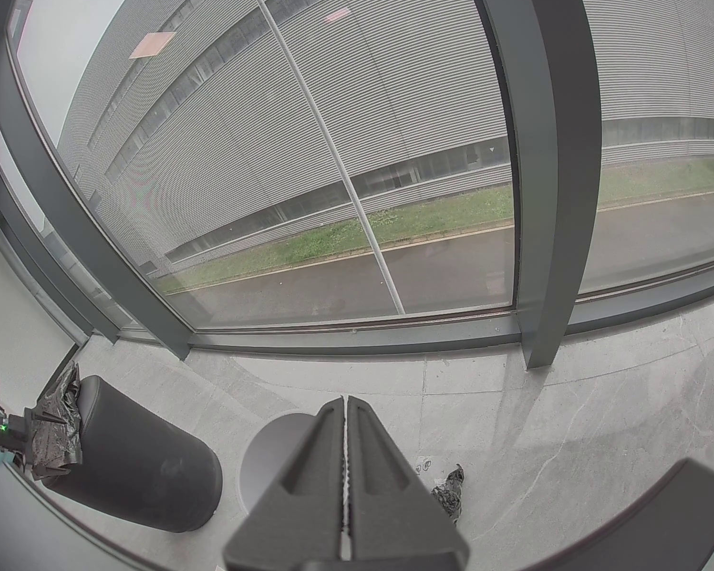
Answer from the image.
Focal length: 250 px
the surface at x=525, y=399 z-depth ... 19 in
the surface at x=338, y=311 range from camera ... 30 in
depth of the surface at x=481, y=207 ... 18 in
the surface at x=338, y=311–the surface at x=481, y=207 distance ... 19 in
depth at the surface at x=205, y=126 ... 16 in
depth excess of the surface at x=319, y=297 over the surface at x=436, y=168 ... 12 in
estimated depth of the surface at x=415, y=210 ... 19 in
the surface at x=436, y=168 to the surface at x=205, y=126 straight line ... 20 in
